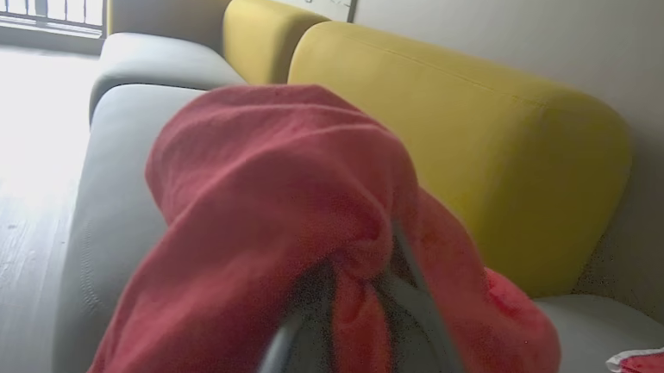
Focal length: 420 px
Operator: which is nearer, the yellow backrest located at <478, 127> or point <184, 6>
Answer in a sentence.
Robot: It's the yellow backrest located at <478, 127>.
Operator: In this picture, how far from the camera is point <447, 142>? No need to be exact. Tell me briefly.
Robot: Approximately 783 mm.
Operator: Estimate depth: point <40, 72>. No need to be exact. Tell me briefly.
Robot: Roughly 2427 mm from the viewpoint.
